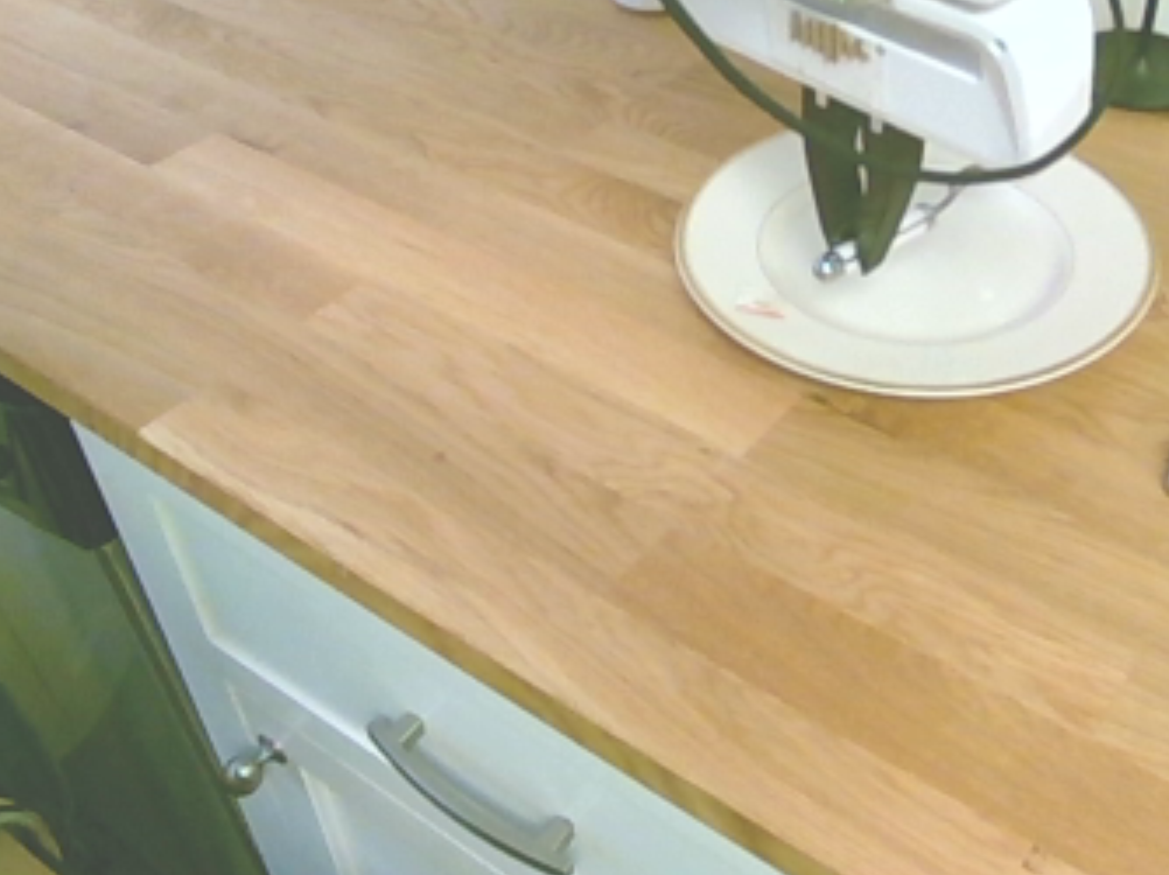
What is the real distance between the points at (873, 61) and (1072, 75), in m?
0.084
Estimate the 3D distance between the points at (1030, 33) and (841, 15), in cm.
9.4
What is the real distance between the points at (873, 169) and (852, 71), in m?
0.052
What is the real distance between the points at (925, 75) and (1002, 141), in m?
0.041
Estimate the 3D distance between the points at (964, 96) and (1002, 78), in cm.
2.3
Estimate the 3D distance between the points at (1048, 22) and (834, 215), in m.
0.171
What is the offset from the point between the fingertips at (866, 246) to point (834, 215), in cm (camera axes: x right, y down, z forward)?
-1.6, -1.4, -1.4
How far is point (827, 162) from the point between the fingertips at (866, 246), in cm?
5.2
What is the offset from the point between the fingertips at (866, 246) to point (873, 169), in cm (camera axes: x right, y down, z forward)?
-0.1, -3.1, -5.1
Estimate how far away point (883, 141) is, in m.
0.584
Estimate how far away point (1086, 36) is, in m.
0.508
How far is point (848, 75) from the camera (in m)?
0.567
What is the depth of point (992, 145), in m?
0.530
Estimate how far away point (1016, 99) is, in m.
0.503
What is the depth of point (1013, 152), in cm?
52.3
